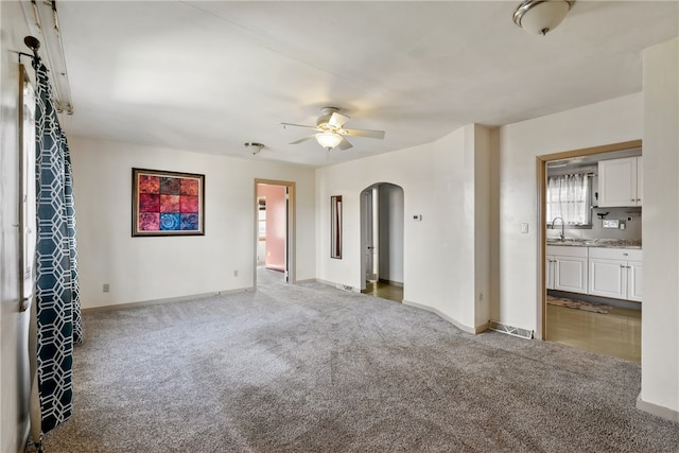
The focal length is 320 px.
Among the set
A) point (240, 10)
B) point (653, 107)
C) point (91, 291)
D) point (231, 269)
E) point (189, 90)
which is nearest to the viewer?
point (240, 10)

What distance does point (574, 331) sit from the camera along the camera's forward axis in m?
3.82

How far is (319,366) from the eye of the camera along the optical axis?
291cm

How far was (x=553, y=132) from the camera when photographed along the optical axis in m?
3.42

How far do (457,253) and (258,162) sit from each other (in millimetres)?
4051

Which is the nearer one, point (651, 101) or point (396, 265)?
point (651, 101)

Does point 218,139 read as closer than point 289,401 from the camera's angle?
No

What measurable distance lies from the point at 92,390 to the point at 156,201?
323 centimetres

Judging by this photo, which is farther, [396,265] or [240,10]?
[396,265]

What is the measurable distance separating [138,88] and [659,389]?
15.4 ft

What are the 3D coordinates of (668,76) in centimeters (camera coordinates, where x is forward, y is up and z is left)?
(214, 102, -224)

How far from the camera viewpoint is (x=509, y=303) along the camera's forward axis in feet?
12.4

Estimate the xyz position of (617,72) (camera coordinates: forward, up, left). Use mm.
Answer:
(2492, 1217, -2203)

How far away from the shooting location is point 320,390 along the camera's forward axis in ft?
8.20

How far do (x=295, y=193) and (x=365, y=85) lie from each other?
13.7 feet

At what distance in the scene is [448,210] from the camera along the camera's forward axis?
14.1 feet

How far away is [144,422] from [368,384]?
161 centimetres

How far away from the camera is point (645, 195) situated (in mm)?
2248

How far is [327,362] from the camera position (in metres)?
3.00

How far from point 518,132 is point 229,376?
13.2 ft

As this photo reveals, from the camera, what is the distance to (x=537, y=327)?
357 cm

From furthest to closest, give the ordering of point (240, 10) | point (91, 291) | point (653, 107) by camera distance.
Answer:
1. point (91, 291)
2. point (653, 107)
3. point (240, 10)

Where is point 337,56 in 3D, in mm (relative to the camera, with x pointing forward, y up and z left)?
(2254, 1214, 11)
